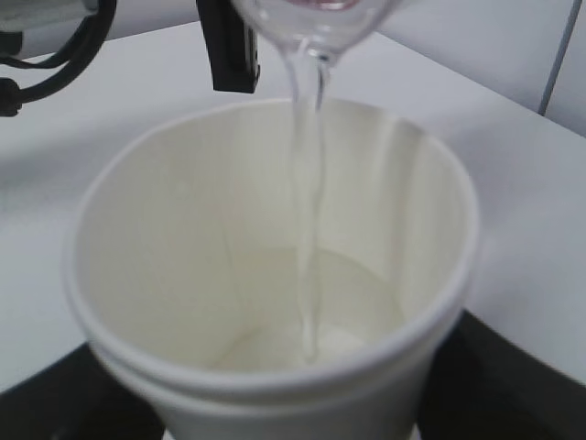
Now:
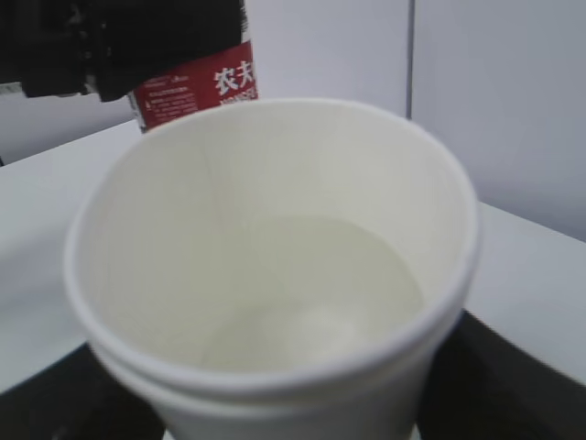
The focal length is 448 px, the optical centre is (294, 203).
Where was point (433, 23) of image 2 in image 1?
out of view
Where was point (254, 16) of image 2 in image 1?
out of view
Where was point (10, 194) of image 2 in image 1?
[108, 71]
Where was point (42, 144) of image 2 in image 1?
[139, 25]
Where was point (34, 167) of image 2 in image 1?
[131, 47]
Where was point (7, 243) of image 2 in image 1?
[106, 118]
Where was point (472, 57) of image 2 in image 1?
out of view
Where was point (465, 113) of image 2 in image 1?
out of view
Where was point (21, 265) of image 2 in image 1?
[120, 142]
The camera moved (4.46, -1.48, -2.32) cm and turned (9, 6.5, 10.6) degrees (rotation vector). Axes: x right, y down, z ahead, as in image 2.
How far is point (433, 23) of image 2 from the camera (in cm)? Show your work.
Same point in image 1: out of view, so can't triangulate
Depth by eye ≈ 37.3 cm
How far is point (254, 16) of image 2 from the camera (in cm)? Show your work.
Same point in image 1: out of view, so can't triangulate
Depth by eye ≈ 55.5 cm
